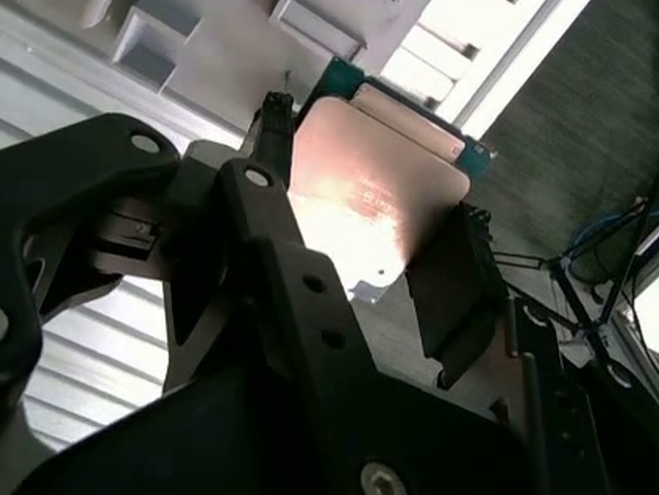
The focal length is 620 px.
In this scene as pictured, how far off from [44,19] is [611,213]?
1.342 metres

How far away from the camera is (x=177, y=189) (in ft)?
0.342

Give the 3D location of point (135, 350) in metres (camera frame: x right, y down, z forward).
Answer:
(-0.160, 0.085, 0.510)

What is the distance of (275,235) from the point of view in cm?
9.5

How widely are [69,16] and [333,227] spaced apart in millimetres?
146

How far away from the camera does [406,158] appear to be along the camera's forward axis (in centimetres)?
14.0

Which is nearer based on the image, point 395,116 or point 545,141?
point 395,116

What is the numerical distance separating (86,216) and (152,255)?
0.052ft

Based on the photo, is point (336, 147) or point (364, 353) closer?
point (364, 353)

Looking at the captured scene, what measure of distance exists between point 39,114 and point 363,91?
1.096ft

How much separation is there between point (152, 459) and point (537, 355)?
6.6cm

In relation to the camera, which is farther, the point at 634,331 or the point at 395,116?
the point at 634,331

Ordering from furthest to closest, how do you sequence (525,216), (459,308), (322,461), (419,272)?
(525,216)
(419,272)
(459,308)
(322,461)

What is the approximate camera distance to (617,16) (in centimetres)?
117.5

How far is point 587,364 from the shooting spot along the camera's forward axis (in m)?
0.112

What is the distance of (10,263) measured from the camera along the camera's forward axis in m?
0.071

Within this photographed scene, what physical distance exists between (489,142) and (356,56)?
1.030 metres

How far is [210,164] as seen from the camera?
0.115m

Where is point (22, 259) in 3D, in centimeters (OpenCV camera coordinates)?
(-3.6, 0.1, 7.3)

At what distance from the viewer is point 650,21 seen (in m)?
1.178

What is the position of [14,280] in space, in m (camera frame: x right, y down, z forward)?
(-0.036, 0.004, 0.069)

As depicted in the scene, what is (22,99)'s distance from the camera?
0.392 metres

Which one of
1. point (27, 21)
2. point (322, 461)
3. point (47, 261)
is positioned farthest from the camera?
point (27, 21)
